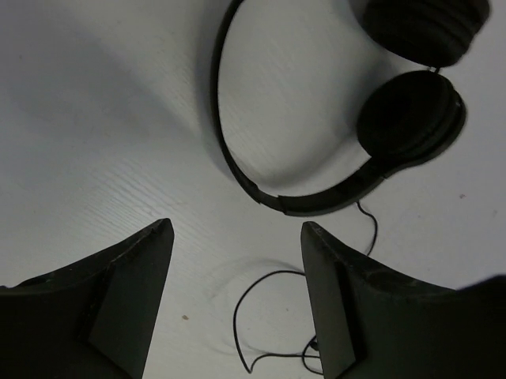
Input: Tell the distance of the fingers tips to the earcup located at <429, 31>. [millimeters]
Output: Around 167 mm, I'd say.
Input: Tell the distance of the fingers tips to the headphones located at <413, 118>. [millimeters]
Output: Around 145 mm, I'd say.
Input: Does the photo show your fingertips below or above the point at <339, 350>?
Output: In the photo, the fingertips are above the point at <339, 350>.
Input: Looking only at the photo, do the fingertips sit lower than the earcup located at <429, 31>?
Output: Yes.
